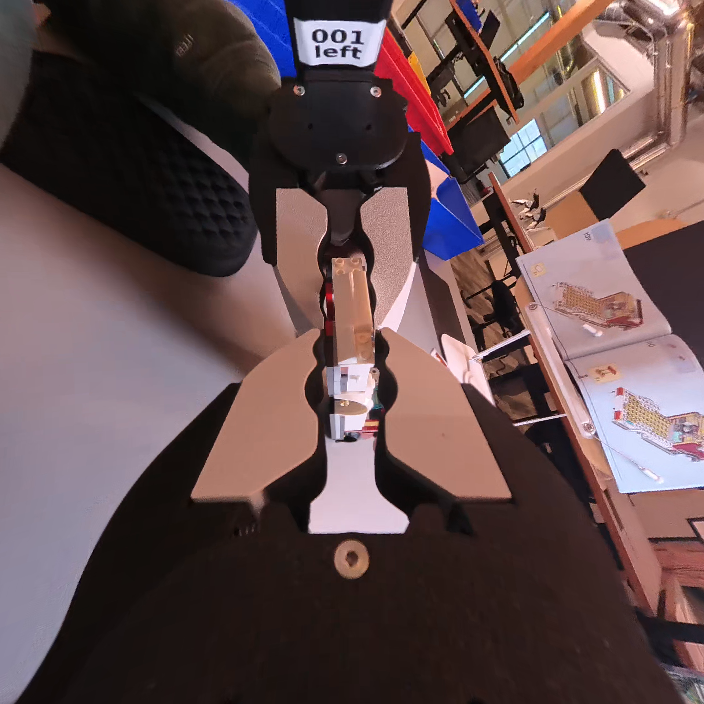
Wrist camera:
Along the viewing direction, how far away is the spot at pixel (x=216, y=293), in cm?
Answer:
25.4cm
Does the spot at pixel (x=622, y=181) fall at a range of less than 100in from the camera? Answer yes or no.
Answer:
Yes
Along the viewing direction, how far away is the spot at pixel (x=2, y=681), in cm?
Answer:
11.6cm
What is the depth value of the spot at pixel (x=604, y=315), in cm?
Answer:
42.8cm
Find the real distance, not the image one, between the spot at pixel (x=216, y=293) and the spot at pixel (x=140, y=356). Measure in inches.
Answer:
3.2in
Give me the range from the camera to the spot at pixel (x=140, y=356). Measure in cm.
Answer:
19.5cm
